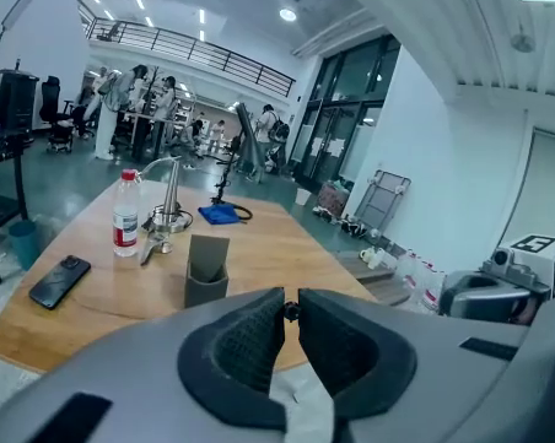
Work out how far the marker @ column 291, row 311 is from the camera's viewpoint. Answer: About 10cm.
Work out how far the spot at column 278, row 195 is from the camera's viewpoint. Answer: About 349cm.
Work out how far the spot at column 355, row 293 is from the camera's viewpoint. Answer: About 61cm.
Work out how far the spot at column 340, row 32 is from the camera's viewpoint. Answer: About 325cm.
